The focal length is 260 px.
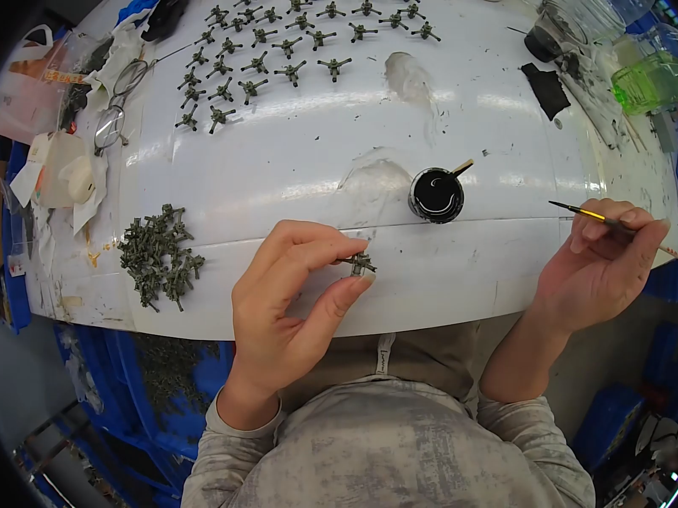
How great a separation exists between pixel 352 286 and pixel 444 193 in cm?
8.9

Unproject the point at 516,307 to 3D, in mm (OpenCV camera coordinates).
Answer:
(165, 50, 199)

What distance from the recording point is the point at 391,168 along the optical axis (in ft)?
0.636

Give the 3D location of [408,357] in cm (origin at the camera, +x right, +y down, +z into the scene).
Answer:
(9.9, 15.1, 34.7)

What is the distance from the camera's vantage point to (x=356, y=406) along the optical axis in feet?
0.795

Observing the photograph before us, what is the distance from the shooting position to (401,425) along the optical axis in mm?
195

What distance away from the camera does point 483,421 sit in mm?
251

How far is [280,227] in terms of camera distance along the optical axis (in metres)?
0.144

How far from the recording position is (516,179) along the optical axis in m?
0.188

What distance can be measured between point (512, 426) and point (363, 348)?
23.9 cm

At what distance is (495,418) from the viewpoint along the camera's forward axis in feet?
0.762

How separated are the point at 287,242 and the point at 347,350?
0.274 m

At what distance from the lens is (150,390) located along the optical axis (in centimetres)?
54.8

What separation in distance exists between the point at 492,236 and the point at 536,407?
0.222 meters

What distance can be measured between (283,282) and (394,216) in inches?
4.22

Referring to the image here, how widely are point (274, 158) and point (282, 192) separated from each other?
0.030 m

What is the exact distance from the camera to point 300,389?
1.104 ft

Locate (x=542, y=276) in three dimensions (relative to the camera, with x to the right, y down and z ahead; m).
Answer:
(0.161, 0.017, 0.160)
